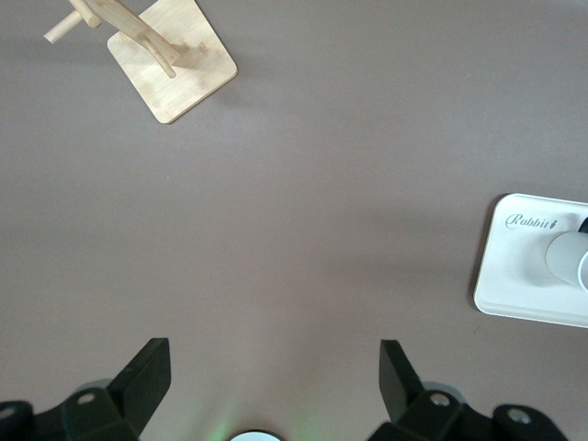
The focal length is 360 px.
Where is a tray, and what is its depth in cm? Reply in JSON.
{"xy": [524, 276], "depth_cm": 63.3}
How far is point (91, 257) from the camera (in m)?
0.653
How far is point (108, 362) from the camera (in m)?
0.689
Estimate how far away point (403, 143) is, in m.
0.601
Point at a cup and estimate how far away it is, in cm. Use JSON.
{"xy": [567, 263], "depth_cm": 56.5}
